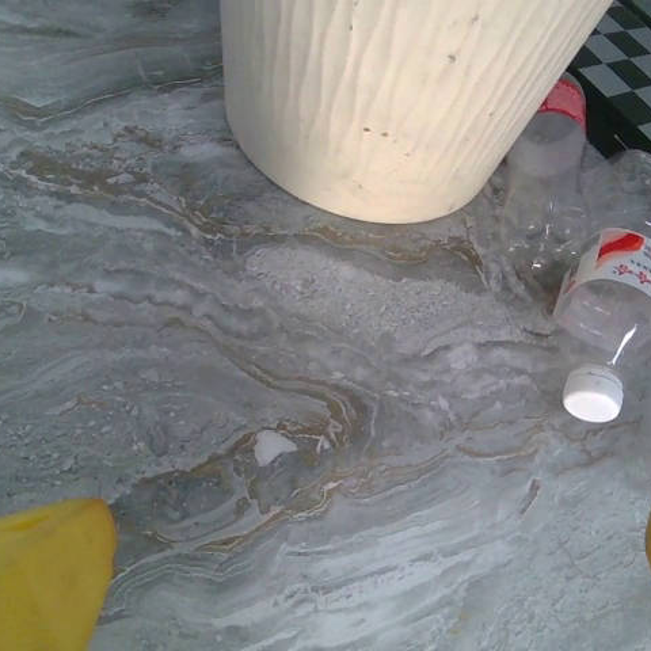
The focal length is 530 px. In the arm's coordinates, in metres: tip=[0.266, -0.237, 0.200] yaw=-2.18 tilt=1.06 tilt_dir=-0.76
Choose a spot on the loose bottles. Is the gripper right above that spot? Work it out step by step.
Loose bottles: pixel (615, 292)
Where the gripper would land: (274, 620)
Offset right in the picture: about 0.182 m
Offset up in the picture: about 0.177 m
Picture right, in the arm's axes = (cos(yaw), sin(yaw)) = (cos(-2.18), sin(-2.18)) = (-0.572, -0.820)
Picture up, in the arm's axes = (-sin(yaw), cos(yaw)) = (0.820, -0.572)
Move = offset right * picture right + offset up * picture up = 0.182 * (-0.572, -0.820) + 0.177 * (0.820, -0.572) = (0.041, -0.250) m
New position = tip + move = (0.266, -0.237) + (0.041, -0.250) = (0.307, -0.487) m
Distance to move = sqrt(0.041^2 + (-0.250)^2) = 0.253 m
Lined up (within 0.02 m)? 0.253 >= 0.02, so no
